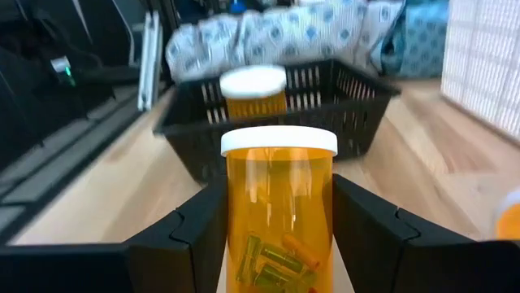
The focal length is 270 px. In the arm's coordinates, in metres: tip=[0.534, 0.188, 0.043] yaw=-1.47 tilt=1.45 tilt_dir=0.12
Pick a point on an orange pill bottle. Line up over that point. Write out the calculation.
Orange pill bottle: at (279, 213)
Going straight down, the gripper lands at: (296, 268)
Gap right in the image ≈ -0.002 m
Gap up in the image ≈ -0.024 m, after correcting for the viewing angle (in raw pixels, the point is above the landing spot)
Image right, in the arm's axes = (cos(yaw), sin(yaw)) = (cos(-1.47), sin(-1.47)) = (0.101, -0.995)
Image up, in the arm's axes = (-sin(yaw), cos(yaw)) = (0.995, 0.101)
Move = gap right × image right + gap up × image up = -0.002 × (0.101, -0.995) + (-0.024) × (0.995, 0.101) = (-0.024, 0.000) m
New position = tip + move = (0.534, 0.188) + (-0.024, 0.000) = (0.510, 0.188) m
Length of the move = √((-0.024)² + 0.000²) = 0.024 m
Lined up before moving (within 0.02 m)? 0.024 ≥ 0.02, so no
